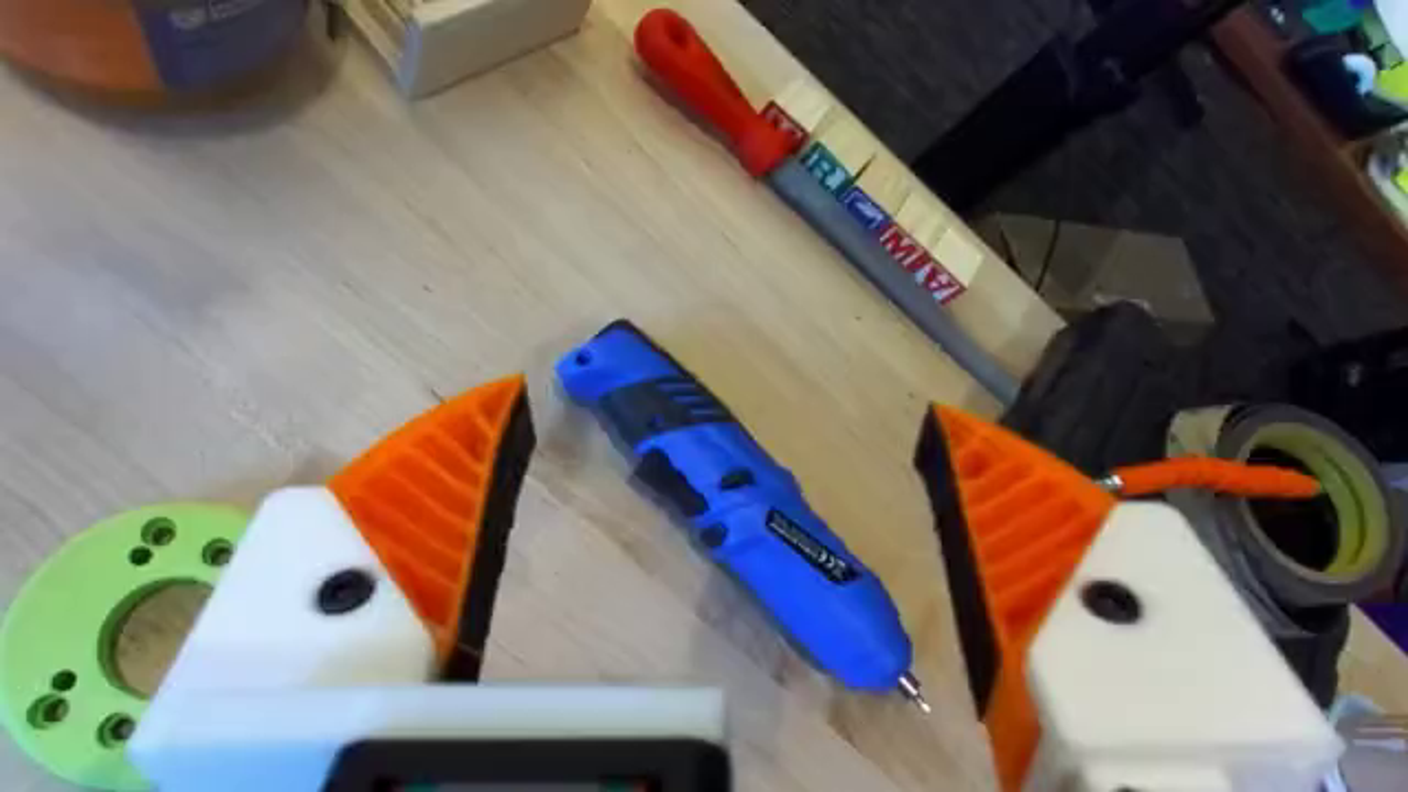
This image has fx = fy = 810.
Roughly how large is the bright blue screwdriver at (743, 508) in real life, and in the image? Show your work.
Real size ≈ 22.9 cm
Edge pixels: (587, 339), (916, 695)
Apparent size = √((916 - 587)² + (695 - 339)²) = 485 px
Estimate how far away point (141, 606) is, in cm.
27.2
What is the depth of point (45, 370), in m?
0.285
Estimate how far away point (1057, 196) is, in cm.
205.7
